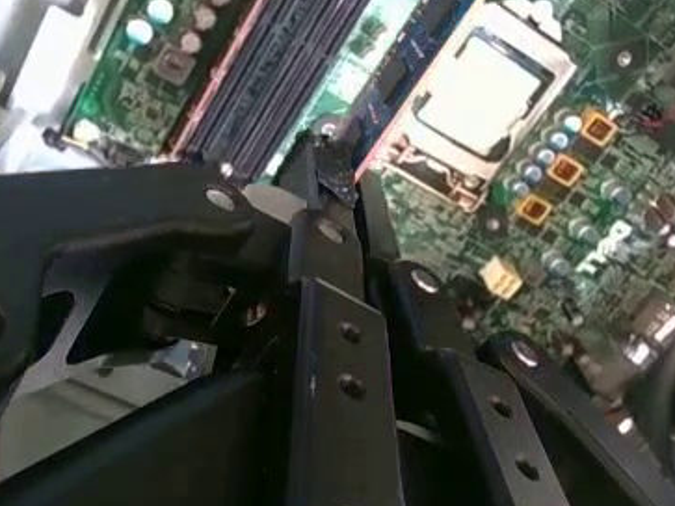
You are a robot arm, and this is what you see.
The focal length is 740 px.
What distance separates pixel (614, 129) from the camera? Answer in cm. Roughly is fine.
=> Roughly 26 centimeters
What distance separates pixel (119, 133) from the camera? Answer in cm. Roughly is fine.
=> Roughly 26 centimeters
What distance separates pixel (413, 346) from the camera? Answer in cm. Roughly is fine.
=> Roughly 11 centimeters
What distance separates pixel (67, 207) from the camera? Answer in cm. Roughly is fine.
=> Roughly 9 centimeters
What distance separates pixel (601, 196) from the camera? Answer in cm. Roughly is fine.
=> Roughly 29 centimeters
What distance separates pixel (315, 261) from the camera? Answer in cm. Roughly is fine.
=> Roughly 11 centimeters
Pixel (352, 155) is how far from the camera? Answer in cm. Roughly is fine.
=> Roughly 16 centimeters
